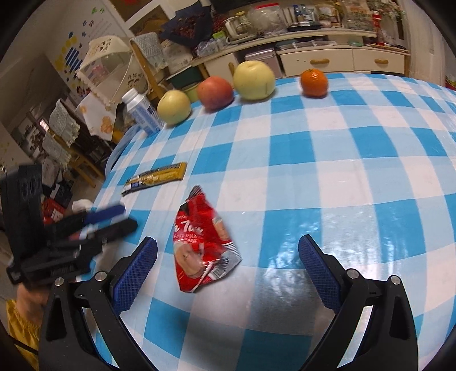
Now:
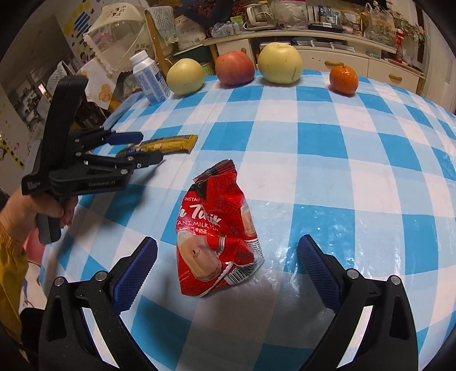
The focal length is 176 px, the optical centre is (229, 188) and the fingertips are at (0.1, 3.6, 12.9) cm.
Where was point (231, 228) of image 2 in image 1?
[210, 236]
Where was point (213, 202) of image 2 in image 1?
[194, 217]
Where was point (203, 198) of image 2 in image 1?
[189, 215]
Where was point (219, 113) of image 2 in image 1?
[204, 139]
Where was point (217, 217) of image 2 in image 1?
[200, 228]
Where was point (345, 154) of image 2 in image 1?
[313, 157]
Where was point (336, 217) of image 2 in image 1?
[303, 217]
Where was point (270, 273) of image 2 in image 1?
[246, 269]
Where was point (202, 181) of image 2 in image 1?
[186, 202]
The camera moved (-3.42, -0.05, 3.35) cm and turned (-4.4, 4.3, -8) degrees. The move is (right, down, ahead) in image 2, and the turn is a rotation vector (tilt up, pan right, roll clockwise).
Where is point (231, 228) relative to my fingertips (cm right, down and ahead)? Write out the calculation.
Match in image 1: (210, 236)
Lens distortion: small
Without the rotation = (210, 236) rotated by (4.4, -4.3, 8) degrees = (191, 218)
Disparity in x = 191 - 231 = -40 px
Pixels from centre = 191 - 229 = -38 px
Depth = (focal length * move right - pixels from centre * move ahead) / disparity = (176 * (-3.42) - (-38) * 3.35) / (-40) = (-601.92 - (-127.3)) / (-40) = -474.62 / (-40) = 11.9 cm
Right of the camera = (x - centre x) * depth / focal length = (231 - 229) * 11.9 / 176 = 0.1 cm
Down from the camera = (y - centre y) * depth / focal length = (228 - 188) * 11.9 / 176 = 2.7 cm
Offset = (right, down, depth) - fingertips = (0.1, 2.7, 11.9) - (0.1, 3.6, 12.9) = (0.0, -0.9, -1.0) cm
Would the fingertips close on that exact spot? maybe
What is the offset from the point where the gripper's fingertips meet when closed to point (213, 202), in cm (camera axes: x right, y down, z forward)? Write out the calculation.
Match in image 1: (194, 217)
Lens distortion: small
Without the rotation = (194, 217) rotated by (4.4, -4.3, 8) degrees = (178, 198)
Disparity in x = 178 - 213 = -35 px
Pixels from centre = 178 - 229 = -51 px
Depth = (focal length * move right - pixels from centre * move ahead) / disparity = (176 * (-3.42) - (-51) * 3.35) / (-35) = (-601.92 - (-170.85)) / (-35) = -431.07 / (-35) = 12.3 cm
Right of the camera = (x - centre x) * depth / focal length = (213 - 229) * 12.3 / 176 = -1.1 cm
Down from the camera = (y - centre y) * depth / focal length = (202 - 188) * 12.3 / 176 = 1.0 cm
Offset = (right, down, depth) - fingertips = (-1.1, 1.0, 12.3) - (0.1, 3.6, 12.9) = (-1.2, -2.6, -0.6) cm
Would the fingertips close on that exact spot? no
